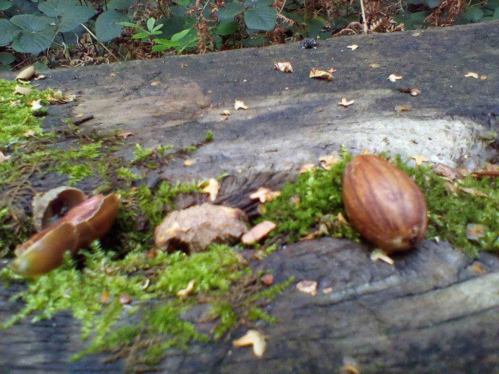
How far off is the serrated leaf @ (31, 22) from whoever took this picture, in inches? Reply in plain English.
The picture puts the serrated leaf @ (31, 22) at a depth of 17.8 in.

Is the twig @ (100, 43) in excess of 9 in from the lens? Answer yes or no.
Yes.

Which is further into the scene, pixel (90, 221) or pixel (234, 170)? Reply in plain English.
Looking at pixel (90, 221) and pixel (234, 170), the one further back is pixel (234, 170).

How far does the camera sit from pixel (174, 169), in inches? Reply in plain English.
From where the picture was taken, pixel (174, 169) is about 10.6 in away.

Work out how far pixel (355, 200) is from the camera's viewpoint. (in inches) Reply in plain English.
Pixel (355, 200) sits 8.4 in from the camera.

